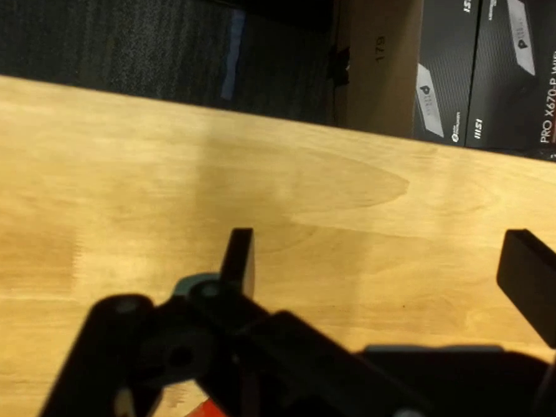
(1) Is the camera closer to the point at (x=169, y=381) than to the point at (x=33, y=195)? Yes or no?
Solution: Yes.
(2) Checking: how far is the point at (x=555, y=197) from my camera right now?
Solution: The camera is 0.364 m from the point at (x=555, y=197).
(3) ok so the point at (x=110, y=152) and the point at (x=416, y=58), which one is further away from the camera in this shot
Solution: The point at (x=416, y=58) is further.
